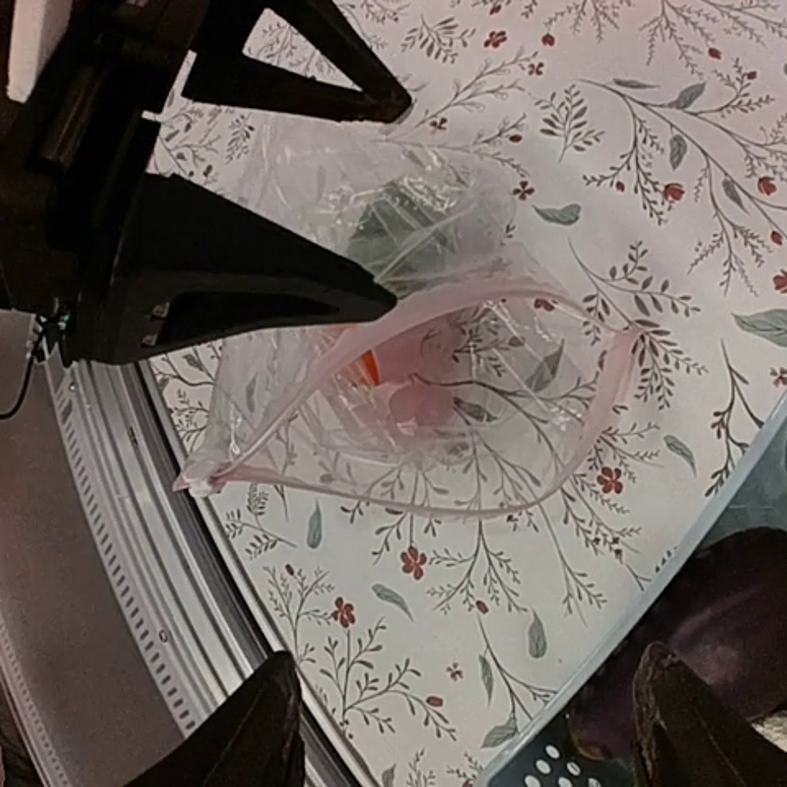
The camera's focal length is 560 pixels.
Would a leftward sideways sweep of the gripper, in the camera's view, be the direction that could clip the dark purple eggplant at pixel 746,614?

No.

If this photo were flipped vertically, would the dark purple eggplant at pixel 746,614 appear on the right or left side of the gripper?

Right.

